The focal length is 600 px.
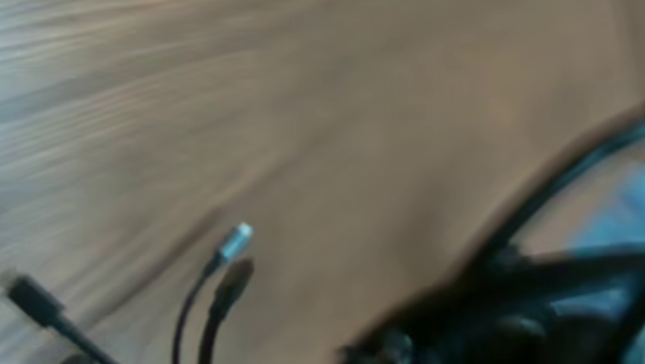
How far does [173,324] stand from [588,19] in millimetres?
672

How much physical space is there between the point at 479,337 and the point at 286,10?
0.331 metres

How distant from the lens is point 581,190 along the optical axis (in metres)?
0.779

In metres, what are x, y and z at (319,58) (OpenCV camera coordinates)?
(-0.003, -0.094, 0.462)

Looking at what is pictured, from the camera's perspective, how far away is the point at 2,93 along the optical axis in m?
0.297

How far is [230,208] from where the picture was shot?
0.402 meters

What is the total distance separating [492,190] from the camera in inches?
24.86

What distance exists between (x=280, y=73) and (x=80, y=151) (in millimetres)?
162

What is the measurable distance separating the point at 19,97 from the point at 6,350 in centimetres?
13.3

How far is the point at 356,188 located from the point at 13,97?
0.271 metres

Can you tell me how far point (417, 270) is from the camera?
0.546 meters

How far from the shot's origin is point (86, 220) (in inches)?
12.99

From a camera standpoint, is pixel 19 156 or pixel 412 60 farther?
pixel 412 60

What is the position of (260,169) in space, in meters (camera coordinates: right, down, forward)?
(-0.044, -0.008, 0.421)

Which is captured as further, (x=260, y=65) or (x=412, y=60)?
(x=412, y=60)

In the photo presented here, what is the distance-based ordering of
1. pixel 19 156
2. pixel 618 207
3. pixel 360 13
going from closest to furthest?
pixel 19 156 < pixel 360 13 < pixel 618 207

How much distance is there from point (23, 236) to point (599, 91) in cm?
73.9

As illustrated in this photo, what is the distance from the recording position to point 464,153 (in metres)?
0.597

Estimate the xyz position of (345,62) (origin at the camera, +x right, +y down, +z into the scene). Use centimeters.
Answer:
(1.7, -9.5, 48.2)

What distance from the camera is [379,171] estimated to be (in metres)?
0.510

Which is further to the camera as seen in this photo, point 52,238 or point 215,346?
point 215,346

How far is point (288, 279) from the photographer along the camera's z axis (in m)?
0.437

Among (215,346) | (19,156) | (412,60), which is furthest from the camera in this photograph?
(412,60)
